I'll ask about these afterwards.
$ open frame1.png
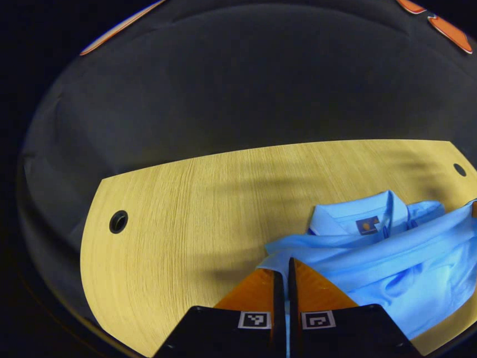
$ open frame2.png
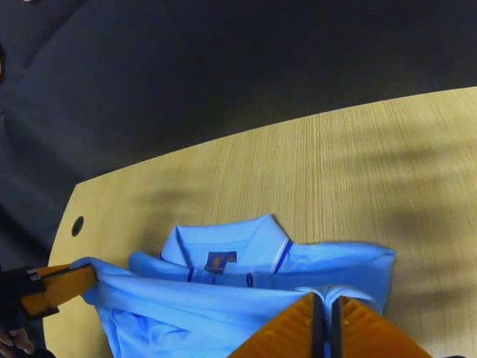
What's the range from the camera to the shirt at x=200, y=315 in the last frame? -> 0.198 m
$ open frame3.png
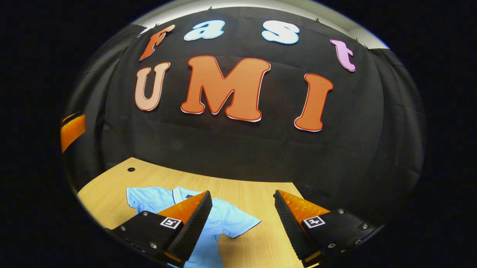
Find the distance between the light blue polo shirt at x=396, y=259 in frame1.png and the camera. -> 0.126 m
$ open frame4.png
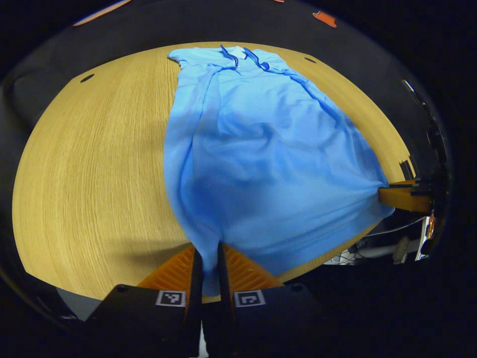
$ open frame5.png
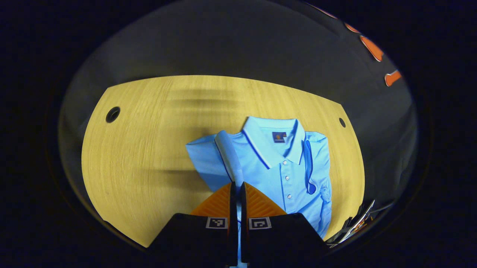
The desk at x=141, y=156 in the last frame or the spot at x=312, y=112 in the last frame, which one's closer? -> The desk at x=141, y=156 in the last frame
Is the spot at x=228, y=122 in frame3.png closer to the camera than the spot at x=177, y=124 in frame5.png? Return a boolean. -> False
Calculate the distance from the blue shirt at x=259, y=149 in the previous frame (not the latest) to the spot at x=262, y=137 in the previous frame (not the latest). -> 0.024 m
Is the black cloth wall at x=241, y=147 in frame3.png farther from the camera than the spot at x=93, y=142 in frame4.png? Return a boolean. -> True
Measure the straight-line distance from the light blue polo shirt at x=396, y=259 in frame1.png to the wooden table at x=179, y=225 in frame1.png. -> 0.323 m
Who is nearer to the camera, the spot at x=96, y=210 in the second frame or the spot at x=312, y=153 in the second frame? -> The spot at x=312, y=153 in the second frame
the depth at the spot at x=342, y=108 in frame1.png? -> 0.237 m
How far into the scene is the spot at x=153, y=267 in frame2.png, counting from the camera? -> 0.316 m
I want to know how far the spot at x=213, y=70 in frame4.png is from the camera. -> 0.252 m
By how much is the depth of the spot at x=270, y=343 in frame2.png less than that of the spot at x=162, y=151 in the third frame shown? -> 0.493 m
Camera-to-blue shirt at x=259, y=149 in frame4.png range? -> 0.178 m
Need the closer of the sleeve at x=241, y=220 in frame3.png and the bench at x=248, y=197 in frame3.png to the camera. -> The sleeve
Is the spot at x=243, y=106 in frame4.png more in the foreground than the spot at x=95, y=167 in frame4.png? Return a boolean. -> False
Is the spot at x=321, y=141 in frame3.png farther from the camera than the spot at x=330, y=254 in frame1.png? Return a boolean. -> True
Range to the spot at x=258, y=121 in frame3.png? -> 0.497 m
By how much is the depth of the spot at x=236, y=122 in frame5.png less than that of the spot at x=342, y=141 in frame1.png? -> 0.065 m
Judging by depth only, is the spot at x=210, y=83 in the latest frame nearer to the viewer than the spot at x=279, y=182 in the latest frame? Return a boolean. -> False
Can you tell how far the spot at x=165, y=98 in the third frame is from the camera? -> 0.491 m
